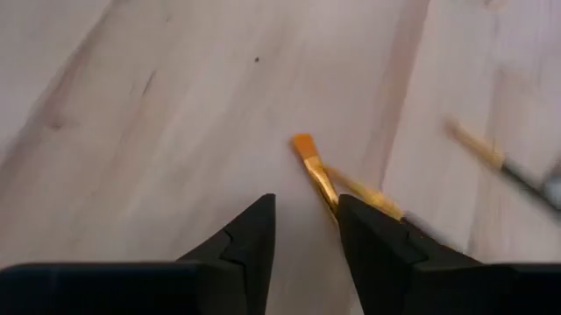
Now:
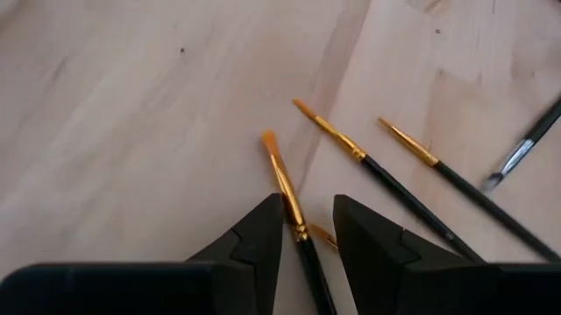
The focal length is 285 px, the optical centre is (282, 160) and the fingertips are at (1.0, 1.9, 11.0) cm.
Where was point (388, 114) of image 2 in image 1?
[452, 115]
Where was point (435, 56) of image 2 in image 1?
[495, 54]
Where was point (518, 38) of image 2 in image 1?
out of view
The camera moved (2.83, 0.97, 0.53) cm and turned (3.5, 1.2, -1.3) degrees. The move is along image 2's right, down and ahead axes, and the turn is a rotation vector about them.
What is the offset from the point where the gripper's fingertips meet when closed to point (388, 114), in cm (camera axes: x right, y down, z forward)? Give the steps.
Same point in image 1: (452, 115)
Lens distortion: small
Corrected for the turn = (452, 115) rotated by (-3.5, -1.2, 1.3) degrees = (444, 137)
Disparity in x = 444 - 388 = 56 px
Pixels from centre = 444 - 282 = 162 px
Depth = (focal length × move right - pixels from centre × move ahead) / disparity = (285 × 2.83 - 162 × 0.53) / 56 = (806.55 - 85.86) / 56 = 720.69 / 56 = 12.9 cm
Right of the camera = (x - centre x) × depth / focal length = (388 - 282) × 12.9 / 285 = 4.8 cm
Down from the camera = (y - centre y) × depth / focal length = (114 - 160) × 12.9 / 285 = -2.1 cm
From the fingertips = (right, down, depth) - fingertips = (4.8, -2.1, 12.9) - (1.0, 1.9, 11.0) = (3.8, -4.0, 1.9) cm
Is that point where the fingertips would close? no
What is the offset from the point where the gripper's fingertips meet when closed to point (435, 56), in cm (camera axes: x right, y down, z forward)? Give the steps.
Same point in image 1: (495, 54)
Lens distortion: small
Corrected for the turn = (495, 54) rotated by (-3.5, -1.2, 1.3) degrees = (484, 79)
Disparity in x = 484 - 435 = 49 px
Pixels from centre = 484 - 282 = 202 px
Depth = (focal length × move right - pixels from centre × move ahead) / disparity = (285 × 2.83 - 202 × 0.53) / 49 = (806.55 - 107.06) / 49 = 699.49 / 49 = 14.3 cm
Right of the camera = (x - centre x) × depth / focal length = (435 - 282) × 14.3 / 285 = 7.7 cm
Down from the camera = (y - centre y) × depth / focal length = (56 - 160) × 14.3 / 285 = -5.2 cm
From the fingertips = (right, down, depth) - fingertips = (7.7, -5.2, 14.3) - (1.0, 1.9, 11.0) = (6.7, -7.1, 3.3) cm
Is that point where the fingertips would close? no
